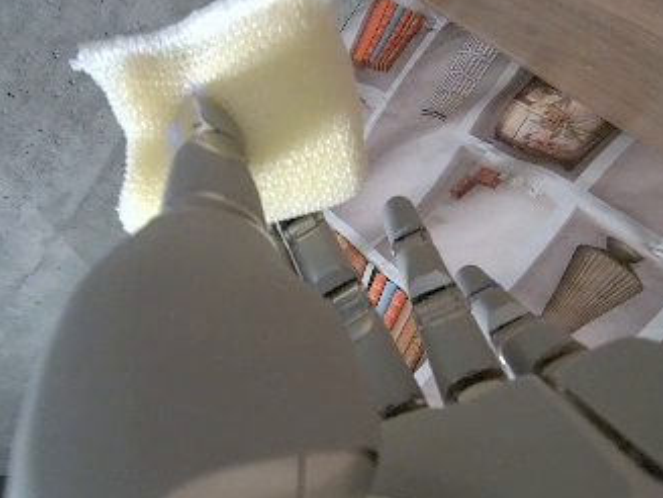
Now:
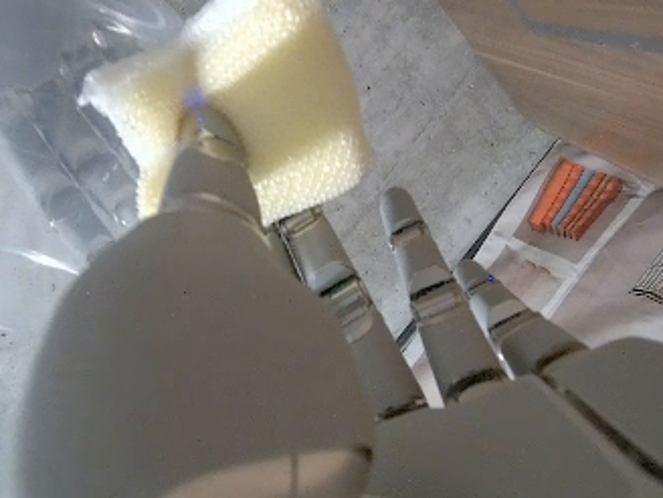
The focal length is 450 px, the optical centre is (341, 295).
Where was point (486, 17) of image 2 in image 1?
out of view
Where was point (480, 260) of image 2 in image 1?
hidden
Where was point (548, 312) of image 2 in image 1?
[363, 137]
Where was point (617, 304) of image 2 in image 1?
[412, 124]
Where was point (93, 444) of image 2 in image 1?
on the gripper
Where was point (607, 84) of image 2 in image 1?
out of view
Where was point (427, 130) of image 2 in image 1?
out of view
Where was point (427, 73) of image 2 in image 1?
out of view
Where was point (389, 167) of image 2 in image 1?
out of view
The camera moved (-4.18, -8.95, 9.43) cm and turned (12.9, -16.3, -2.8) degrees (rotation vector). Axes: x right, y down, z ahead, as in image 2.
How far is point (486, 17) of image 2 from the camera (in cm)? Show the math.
Match in image 1: out of view, so can't triangulate
Estimated depth ~ 59.1 cm
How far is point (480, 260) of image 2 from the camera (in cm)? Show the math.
Match in image 1: hidden, so can't triangulate
Estimated depth ~ 82.9 cm
